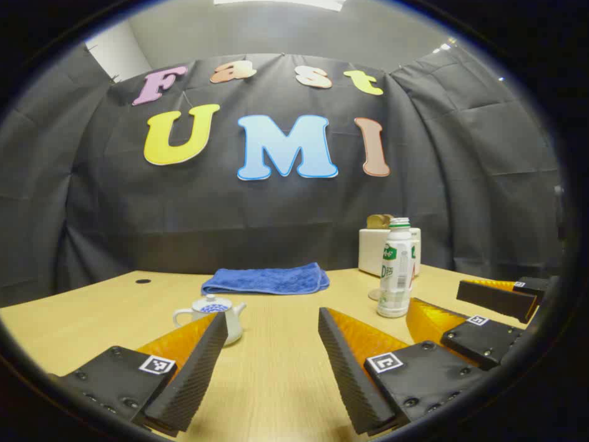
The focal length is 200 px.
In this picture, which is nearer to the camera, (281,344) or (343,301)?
(281,344)

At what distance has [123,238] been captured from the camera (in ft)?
1.997

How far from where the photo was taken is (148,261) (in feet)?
2.131

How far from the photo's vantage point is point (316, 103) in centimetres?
76.0

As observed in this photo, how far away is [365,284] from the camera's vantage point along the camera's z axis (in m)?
0.538

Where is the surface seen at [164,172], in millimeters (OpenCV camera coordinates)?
(-504, -224, 643)

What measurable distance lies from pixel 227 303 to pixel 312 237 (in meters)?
0.486

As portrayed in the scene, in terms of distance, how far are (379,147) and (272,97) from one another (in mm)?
532

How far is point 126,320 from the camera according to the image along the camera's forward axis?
0.808 feet

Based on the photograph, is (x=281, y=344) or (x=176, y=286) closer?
(x=281, y=344)

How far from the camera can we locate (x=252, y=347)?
24.1 centimetres

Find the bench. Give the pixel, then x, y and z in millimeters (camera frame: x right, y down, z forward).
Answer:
[274,372], at (-17, 215, 181)

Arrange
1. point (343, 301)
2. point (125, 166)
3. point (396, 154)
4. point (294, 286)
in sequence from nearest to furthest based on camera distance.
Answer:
point (343, 301) < point (294, 286) < point (125, 166) < point (396, 154)

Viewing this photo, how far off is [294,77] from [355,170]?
0.632 m

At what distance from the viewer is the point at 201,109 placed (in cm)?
67.9

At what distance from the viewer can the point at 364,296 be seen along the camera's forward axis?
44.4 centimetres

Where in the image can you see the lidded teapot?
[233,326]

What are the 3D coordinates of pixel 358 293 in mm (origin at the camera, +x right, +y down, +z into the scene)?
(170, 208, 465)

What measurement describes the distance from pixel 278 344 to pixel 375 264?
17.72 inches
